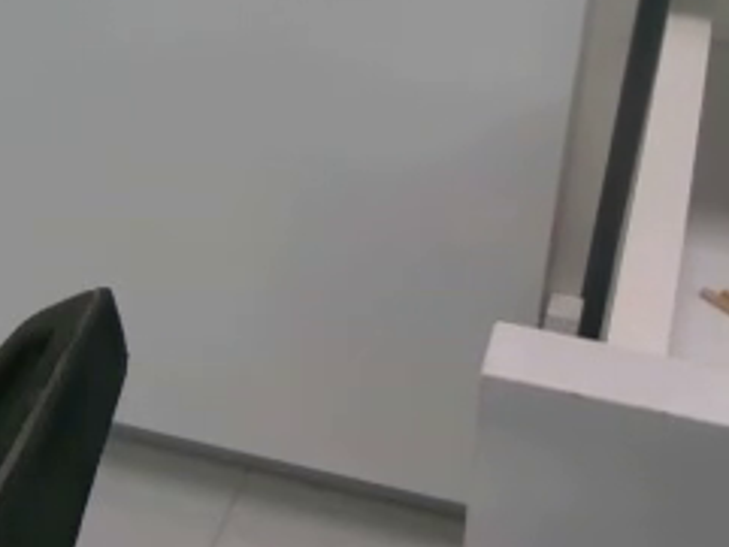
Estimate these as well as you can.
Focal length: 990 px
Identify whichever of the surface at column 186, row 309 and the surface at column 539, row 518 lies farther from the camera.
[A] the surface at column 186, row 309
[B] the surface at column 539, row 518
A
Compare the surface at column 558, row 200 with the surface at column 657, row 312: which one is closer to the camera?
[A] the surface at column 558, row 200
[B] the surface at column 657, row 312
B
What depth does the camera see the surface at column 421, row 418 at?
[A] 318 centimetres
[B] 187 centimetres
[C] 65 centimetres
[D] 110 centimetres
C
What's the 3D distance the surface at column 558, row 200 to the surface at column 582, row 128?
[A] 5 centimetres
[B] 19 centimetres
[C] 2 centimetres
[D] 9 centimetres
A
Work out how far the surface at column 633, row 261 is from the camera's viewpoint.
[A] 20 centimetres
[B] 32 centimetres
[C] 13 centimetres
B
